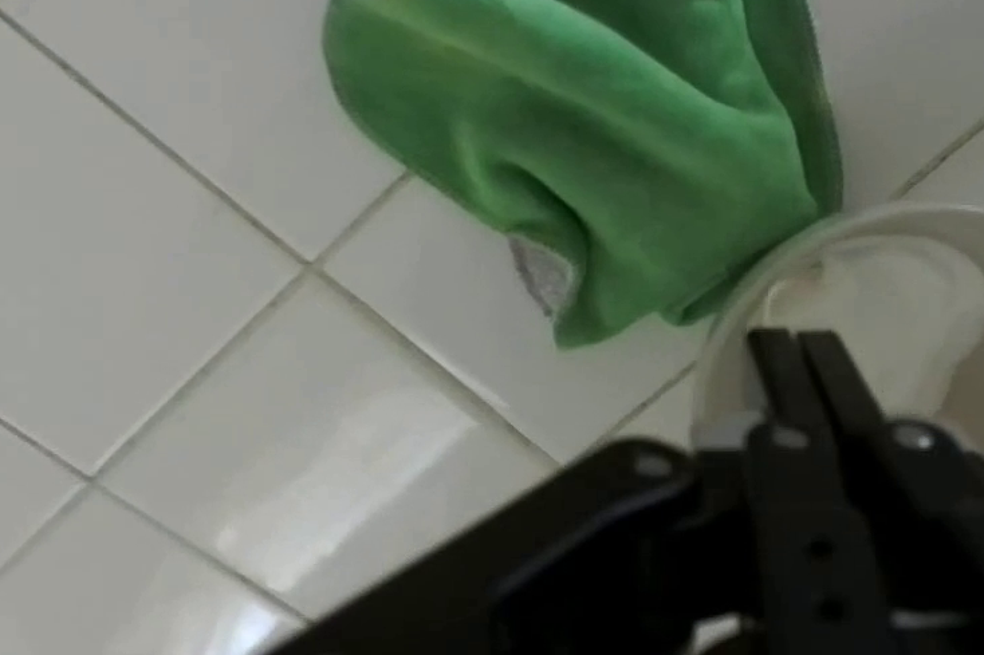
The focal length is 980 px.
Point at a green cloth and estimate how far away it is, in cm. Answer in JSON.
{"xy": [573, 59], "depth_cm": 25.2}
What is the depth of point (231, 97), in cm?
28.2
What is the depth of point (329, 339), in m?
0.318
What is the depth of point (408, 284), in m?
0.313
